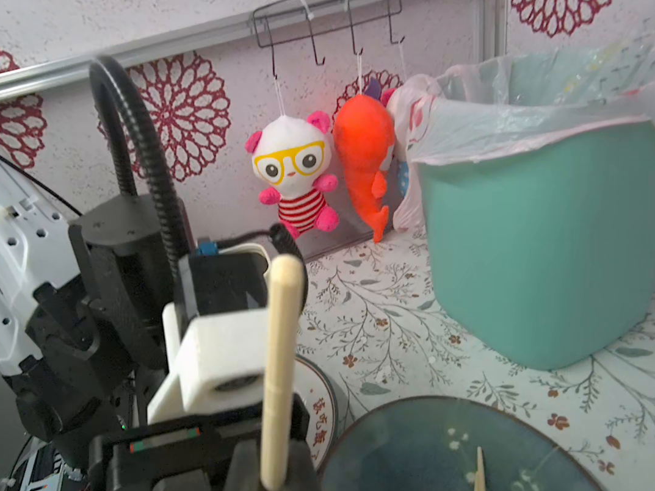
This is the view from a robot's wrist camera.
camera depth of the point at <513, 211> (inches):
15
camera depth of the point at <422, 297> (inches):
23
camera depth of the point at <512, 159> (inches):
14
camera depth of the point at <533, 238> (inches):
15
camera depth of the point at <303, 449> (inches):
4
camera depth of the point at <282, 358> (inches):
3
